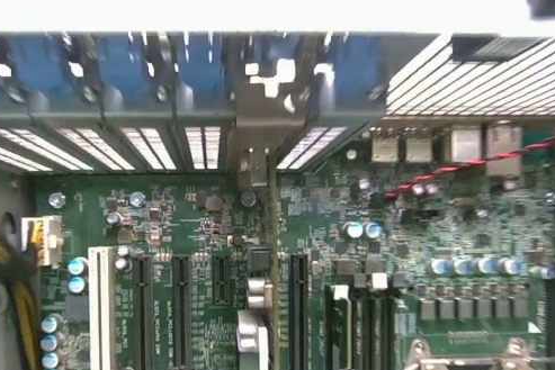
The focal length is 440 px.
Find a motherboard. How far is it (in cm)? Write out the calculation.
Pixel: (414, 287)
Opposite edges: (42, 331), (546, 310)
Size in the image = √((546 − 42)² + (331 − 310)²) = 504 px
True size ≈ 27.2 cm
Distance = focal length × true size / size in the image = 440 × 27.2 / 504 = 23.7 cm
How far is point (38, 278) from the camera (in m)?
0.229
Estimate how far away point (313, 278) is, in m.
0.237
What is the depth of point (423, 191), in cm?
23.2
